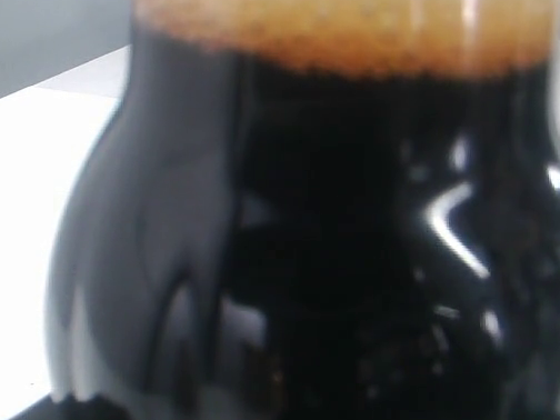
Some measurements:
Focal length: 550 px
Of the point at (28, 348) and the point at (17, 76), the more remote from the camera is the point at (17, 76).
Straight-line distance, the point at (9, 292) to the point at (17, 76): 0.865 meters.
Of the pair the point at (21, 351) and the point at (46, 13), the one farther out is the point at (46, 13).
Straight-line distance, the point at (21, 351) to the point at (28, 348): 0.003 meters.
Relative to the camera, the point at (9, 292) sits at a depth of 0.319 meters.
